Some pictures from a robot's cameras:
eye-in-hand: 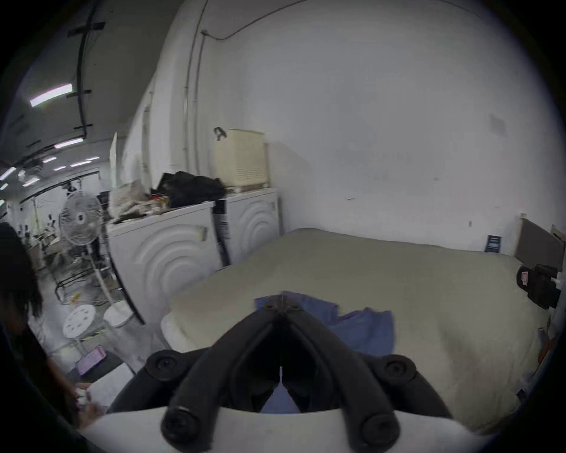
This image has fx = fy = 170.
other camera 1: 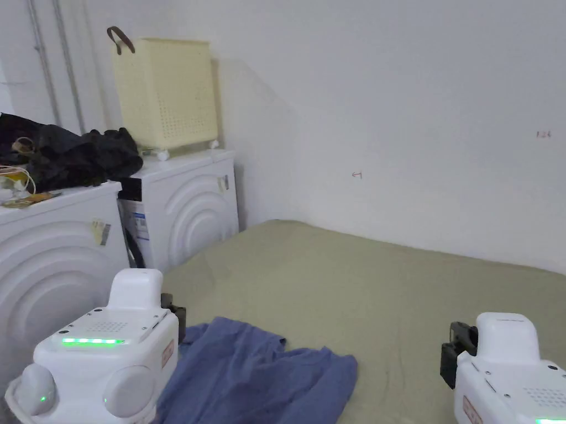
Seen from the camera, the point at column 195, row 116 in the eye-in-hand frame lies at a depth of 140 centimetres.
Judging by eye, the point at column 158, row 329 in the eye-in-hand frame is 57 centimetres from the camera.
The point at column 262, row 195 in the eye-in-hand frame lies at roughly 121 centimetres from the camera.
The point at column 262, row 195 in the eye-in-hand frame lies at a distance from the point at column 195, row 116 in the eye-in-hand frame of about 127 centimetres.
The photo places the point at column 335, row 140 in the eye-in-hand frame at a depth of 111 centimetres.
